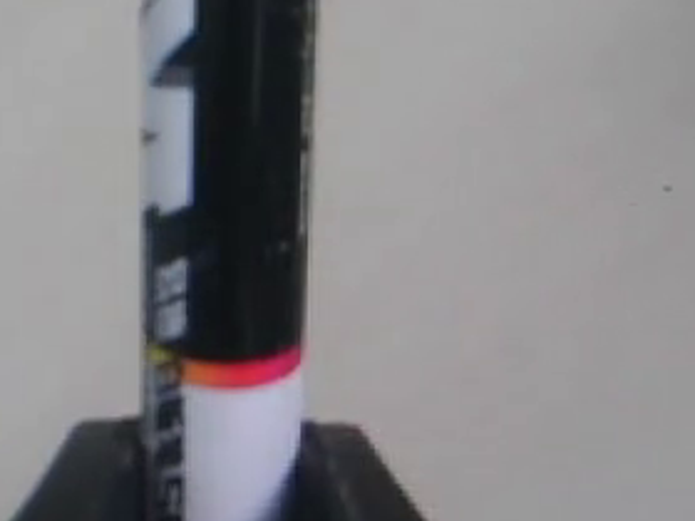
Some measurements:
The z-distance from the camera to point (x=383, y=256) is 0.304 meters.
The distance from the camera to point (x=609, y=246) comes out to 0.283 meters.
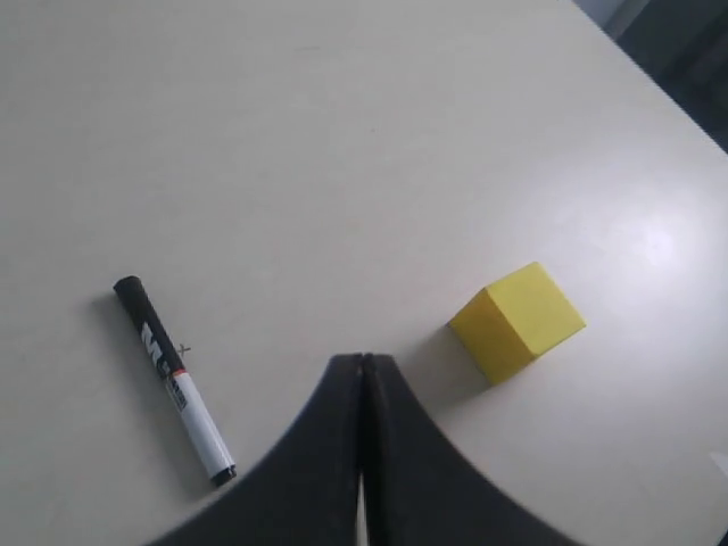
The z-distance from the camera to point (x=175, y=192) is 0.438 meters.
The distance from the camera to point (x=73, y=23) comes out to 0.504 meters.
